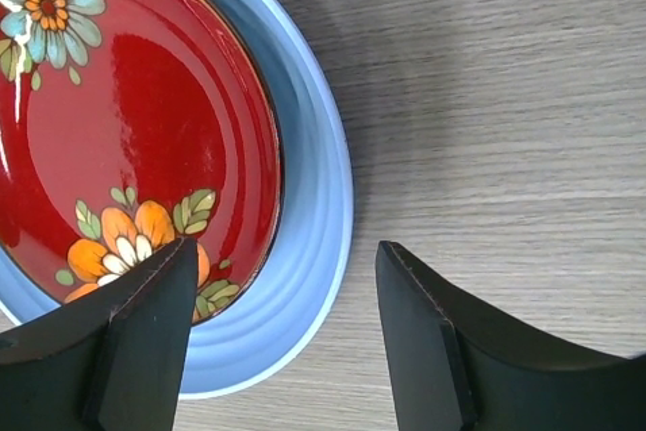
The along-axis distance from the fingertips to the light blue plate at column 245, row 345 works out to 1.1 cm.
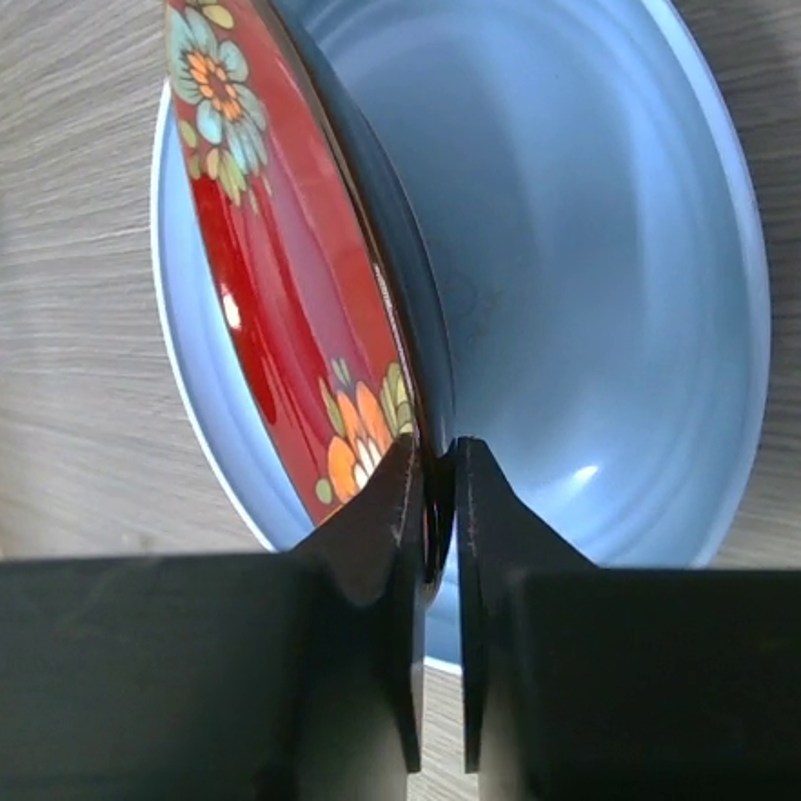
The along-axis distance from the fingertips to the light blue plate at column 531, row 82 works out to 6.3 cm.
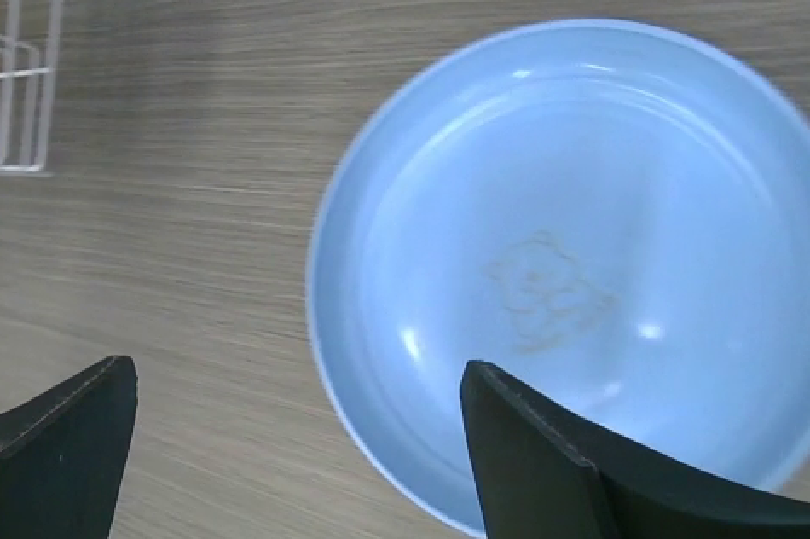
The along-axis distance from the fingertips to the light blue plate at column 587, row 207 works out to 10.9 cm.
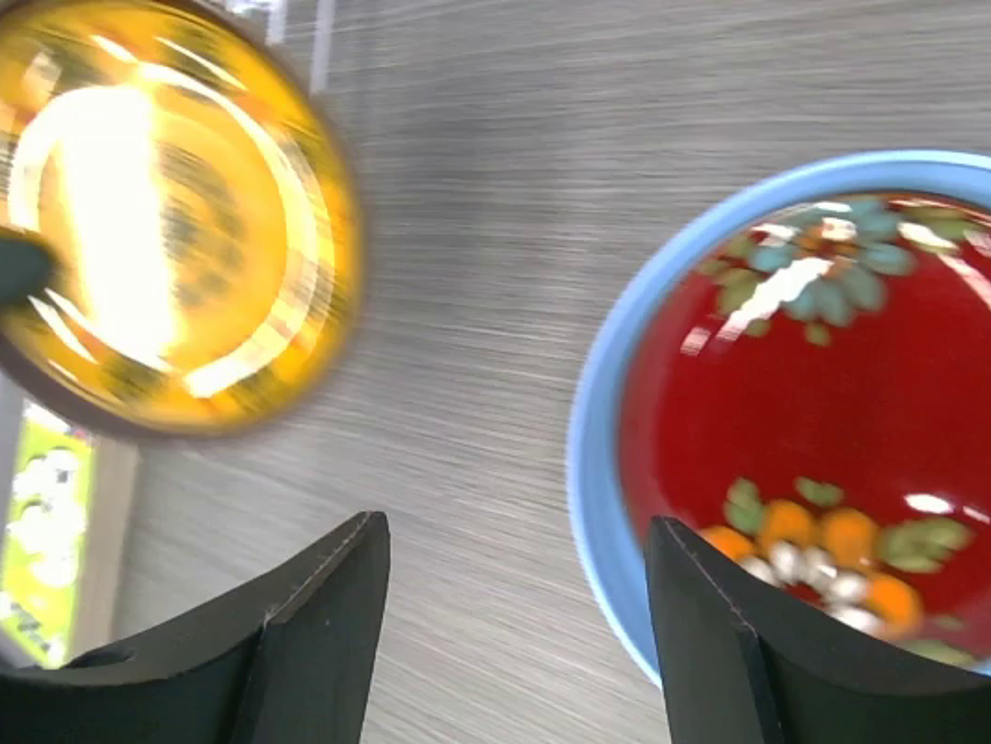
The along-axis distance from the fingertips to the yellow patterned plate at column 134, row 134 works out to 14.4 cm.
